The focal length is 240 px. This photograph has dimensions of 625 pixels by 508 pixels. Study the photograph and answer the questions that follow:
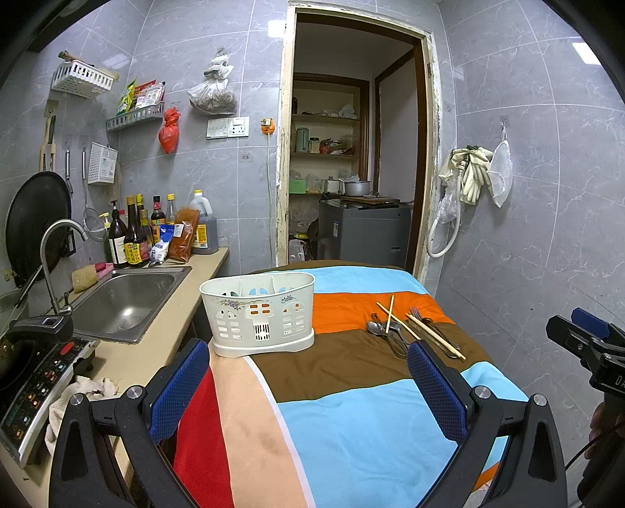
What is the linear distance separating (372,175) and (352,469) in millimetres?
2225

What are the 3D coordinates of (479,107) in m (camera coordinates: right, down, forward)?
(0.761, -0.736, 0.672)

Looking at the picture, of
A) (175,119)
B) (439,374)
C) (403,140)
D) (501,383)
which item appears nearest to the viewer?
(439,374)

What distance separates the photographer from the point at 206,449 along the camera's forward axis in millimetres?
211

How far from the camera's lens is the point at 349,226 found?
138.7 centimetres

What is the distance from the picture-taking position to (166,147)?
72.0 cm

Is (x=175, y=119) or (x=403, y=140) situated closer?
(x=175, y=119)

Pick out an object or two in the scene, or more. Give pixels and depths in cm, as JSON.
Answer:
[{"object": "sink", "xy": [121, 301], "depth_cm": 67.2}, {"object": "counter", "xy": [129, 364], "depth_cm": 32.1}, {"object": "white caddy", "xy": [260, 315], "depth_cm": 36.3}]

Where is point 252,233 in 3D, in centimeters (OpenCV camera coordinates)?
(-23.5, -16.2, 97.9)

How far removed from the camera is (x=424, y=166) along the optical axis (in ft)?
3.353

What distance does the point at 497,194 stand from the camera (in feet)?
2.153

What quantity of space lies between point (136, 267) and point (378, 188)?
6.363 feet

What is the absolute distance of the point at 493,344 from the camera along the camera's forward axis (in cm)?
75.2

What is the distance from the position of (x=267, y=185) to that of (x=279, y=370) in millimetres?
760

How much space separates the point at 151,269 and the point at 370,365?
0.771 m

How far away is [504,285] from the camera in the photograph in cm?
71.5

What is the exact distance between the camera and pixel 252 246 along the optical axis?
1000 mm
